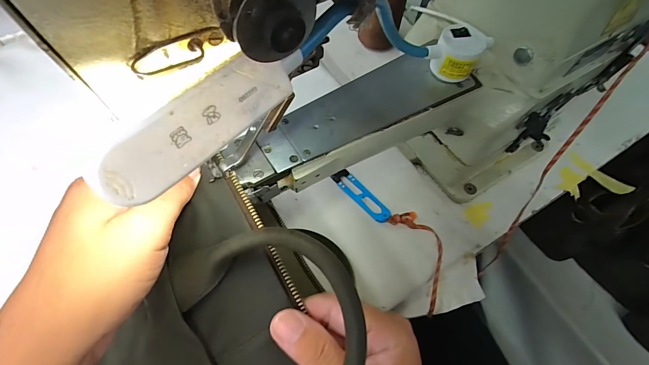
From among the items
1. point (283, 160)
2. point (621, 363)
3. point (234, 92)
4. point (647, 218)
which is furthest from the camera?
point (621, 363)

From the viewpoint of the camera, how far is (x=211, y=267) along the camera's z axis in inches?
7.72

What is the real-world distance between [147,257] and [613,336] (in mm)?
697

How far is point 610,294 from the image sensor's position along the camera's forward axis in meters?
0.546

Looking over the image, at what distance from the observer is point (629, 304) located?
0.518 metres

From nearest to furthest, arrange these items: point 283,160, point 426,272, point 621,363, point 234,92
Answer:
point 234,92, point 283,160, point 426,272, point 621,363

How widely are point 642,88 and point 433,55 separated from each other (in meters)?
0.453

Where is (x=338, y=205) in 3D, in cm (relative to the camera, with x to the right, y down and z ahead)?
(1.5, 2.6, 37.4)

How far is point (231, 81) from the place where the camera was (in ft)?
0.382

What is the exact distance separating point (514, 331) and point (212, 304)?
673 millimetres

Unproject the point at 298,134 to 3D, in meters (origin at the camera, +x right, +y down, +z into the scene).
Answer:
(-0.020, -0.037, 0.255)

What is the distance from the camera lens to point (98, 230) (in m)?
0.161

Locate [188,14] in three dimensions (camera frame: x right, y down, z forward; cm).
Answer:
(-4.3, -5.3, 10.5)

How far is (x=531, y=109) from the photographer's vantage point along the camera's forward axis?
28.8 cm

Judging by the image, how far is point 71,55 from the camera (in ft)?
0.310

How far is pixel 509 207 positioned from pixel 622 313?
0.329m

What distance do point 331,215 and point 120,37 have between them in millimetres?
290

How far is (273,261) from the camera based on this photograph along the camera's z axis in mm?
207

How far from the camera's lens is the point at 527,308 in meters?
0.606

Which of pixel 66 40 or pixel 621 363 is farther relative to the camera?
pixel 621 363

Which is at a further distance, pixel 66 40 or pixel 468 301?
pixel 468 301

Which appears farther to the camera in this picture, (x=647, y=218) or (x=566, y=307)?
(x=566, y=307)

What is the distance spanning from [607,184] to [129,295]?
1.708ft
